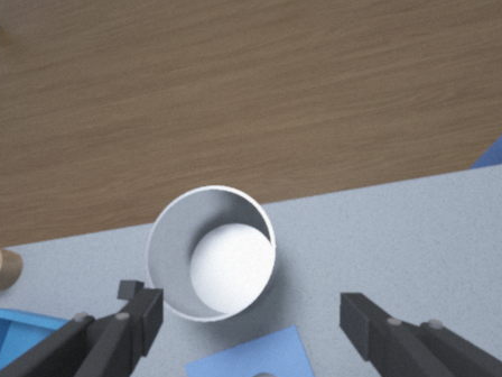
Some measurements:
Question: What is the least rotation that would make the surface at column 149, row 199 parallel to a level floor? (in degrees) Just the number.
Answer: 0

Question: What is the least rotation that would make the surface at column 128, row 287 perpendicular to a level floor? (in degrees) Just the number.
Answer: 89

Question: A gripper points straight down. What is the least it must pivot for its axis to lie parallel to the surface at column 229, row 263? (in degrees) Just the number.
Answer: 90

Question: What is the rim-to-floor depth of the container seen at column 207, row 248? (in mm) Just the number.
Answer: 81

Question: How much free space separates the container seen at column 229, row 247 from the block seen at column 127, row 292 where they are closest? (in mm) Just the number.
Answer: 48

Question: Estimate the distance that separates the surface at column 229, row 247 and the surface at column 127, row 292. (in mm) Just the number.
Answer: 109

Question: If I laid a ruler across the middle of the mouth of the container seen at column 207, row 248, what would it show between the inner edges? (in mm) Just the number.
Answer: 98

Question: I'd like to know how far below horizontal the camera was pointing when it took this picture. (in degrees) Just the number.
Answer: 65

